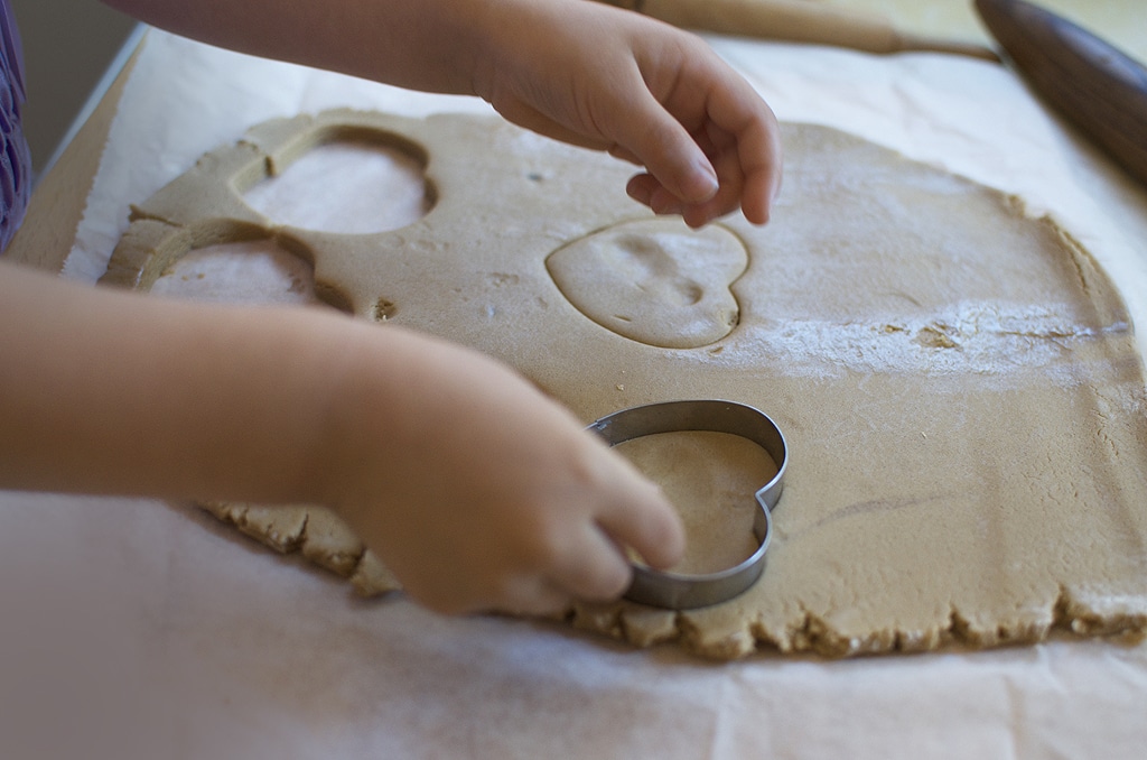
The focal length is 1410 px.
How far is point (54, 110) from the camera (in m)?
0.637
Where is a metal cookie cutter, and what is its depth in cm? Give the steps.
Location: (765, 496)
Edge pixels: (701, 401), (703, 606)
Size in pixels = √((703 - 701)² + (606 - 401)²) = 205 px
Real size ≈ 5.7 cm
Distance from the camera = focal length · real size / size in pixels = 1410 · 5.7 / 205 = 39.2 cm
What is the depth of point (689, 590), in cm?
35.4
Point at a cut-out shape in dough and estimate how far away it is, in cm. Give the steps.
Location: (654, 281)
Edge pixels: (546, 266), (727, 288)
Size in pixels = √((727 - 546)² + (288 - 266)²) = 182 px
Real size ≈ 6.1 cm
Distance from the camera = focal length · real size / size in pixels = 1410 · 6.1 / 182 = 47.3 cm
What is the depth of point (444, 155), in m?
0.522
